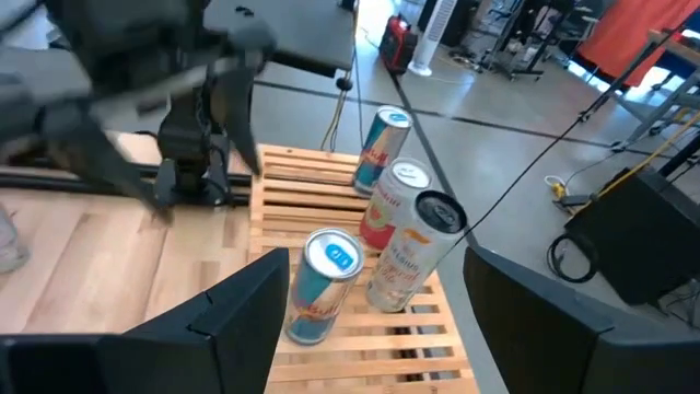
In image space, the end effector points at the cans @ column 398, row 269 after moving down.
The remaining forward travel before the fingers are even with the cans @ column 398, row 269 is 22.4 centimeters.
